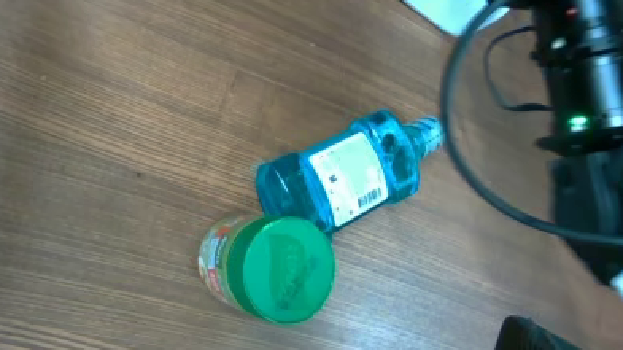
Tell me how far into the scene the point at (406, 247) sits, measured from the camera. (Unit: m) 0.475 metres
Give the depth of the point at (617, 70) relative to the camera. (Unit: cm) 34.7 centimetres
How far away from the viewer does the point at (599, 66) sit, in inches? 13.8 inches
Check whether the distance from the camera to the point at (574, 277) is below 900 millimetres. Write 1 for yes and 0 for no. 1
